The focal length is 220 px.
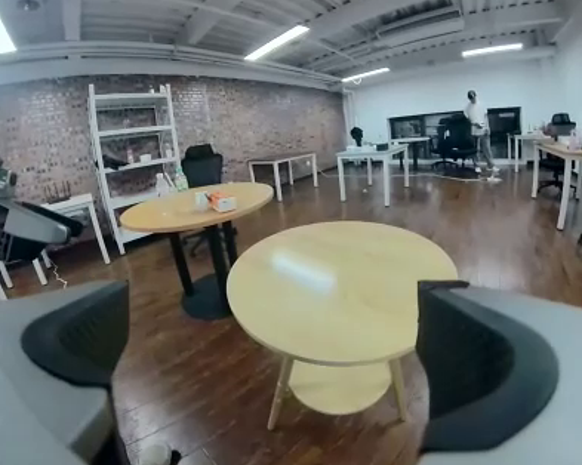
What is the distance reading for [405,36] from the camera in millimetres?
2638

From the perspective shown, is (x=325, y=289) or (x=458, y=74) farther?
(x=458, y=74)

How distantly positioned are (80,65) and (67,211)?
1.932m

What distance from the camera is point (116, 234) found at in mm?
2151

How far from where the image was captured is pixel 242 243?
2390mm

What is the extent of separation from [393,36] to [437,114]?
2424 millimetres

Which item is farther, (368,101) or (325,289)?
(368,101)

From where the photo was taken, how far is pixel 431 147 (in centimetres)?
452.7

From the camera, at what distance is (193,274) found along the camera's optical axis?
187.1 cm

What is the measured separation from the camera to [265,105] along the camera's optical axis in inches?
157.89

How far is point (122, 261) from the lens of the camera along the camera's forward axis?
206.0 centimetres

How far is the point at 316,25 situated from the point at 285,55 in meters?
1.347

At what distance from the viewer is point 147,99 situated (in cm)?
214.7

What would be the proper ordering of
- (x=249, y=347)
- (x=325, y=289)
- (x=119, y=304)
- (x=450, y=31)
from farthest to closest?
1. (x=450, y=31)
2. (x=249, y=347)
3. (x=325, y=289)
4. (x=119, y=304)

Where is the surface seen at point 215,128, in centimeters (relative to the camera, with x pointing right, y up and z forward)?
(-128.4, 173.9, 334.3)

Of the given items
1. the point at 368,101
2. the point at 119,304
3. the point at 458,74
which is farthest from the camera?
the point at 368,101

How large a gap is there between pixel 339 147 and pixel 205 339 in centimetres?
623.1

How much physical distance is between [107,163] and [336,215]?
110.37 inches

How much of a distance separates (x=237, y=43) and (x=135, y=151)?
100.45 inches

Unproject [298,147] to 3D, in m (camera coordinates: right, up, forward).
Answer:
(0.200, 1.974, 4.955)

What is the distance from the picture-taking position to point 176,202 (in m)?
1.041

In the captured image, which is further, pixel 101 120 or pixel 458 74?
pixel 458 74

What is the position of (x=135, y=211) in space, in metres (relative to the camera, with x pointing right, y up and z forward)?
(-0.959, 0.089, 1.197)
